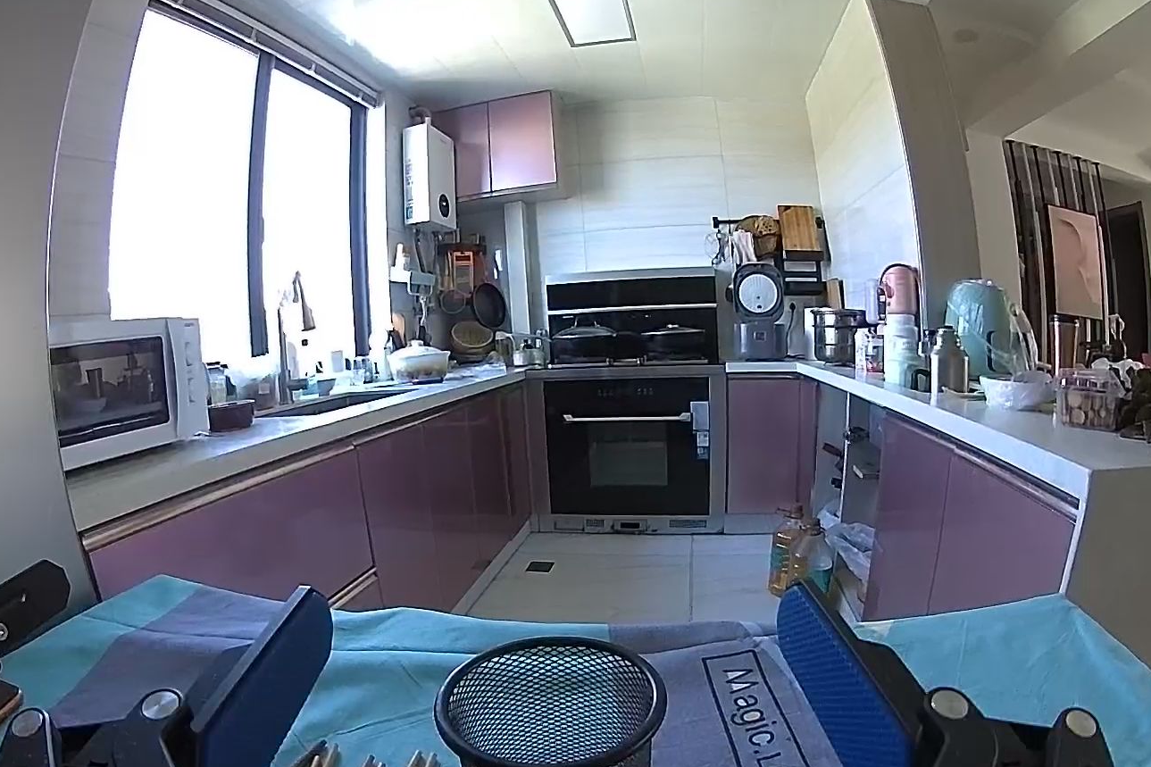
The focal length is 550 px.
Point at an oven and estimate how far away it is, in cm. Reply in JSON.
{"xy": [629, 446], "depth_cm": 250.8}
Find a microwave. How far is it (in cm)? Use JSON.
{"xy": [128, 382], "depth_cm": 76.2}
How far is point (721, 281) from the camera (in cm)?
268.9
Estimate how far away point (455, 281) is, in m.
2.87
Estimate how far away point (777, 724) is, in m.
0.27
